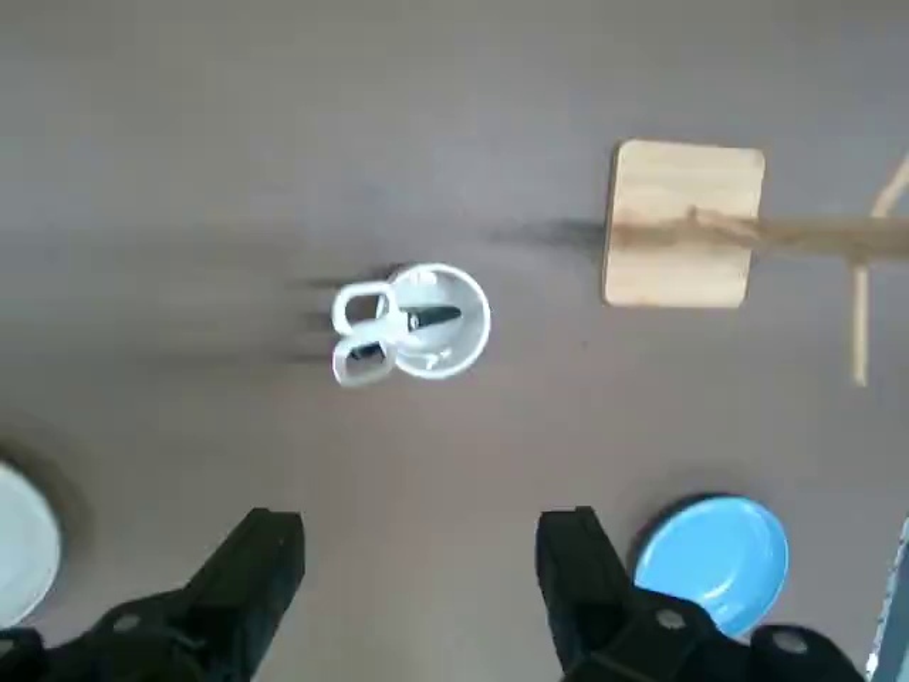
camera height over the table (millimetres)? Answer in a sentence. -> The camera is at 533 millimeters.
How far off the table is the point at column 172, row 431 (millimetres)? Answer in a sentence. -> It's 0 millimeters up.
